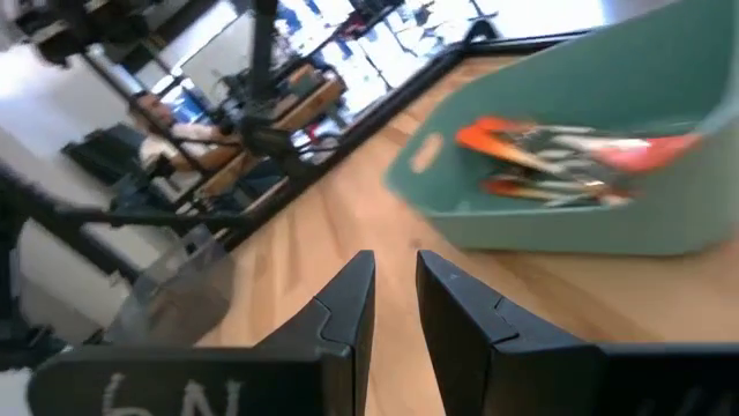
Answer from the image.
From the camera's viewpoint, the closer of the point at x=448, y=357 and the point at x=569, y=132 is the point at x=448, y=357.
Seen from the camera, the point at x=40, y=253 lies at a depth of 93.2 in.
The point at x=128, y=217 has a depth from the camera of 23.2 in.
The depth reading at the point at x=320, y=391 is 1.4 in.
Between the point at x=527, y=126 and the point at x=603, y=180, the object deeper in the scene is the point at x=527, y=126.
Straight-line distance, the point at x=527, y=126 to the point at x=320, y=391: 12.8 in.
